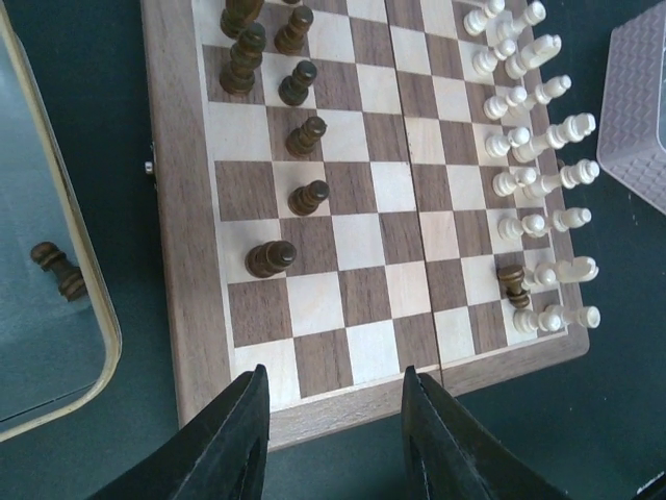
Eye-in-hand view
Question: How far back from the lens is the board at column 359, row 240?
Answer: approx. 9.0 inches

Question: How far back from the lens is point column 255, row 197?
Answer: approx. 8.1 inches

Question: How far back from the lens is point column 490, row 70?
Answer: approx. 11.3 inches

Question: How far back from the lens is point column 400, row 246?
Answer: approx. 9.5 inches

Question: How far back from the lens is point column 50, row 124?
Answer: approx. 7.5 inches

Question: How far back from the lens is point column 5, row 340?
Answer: approx. 6.8 inches

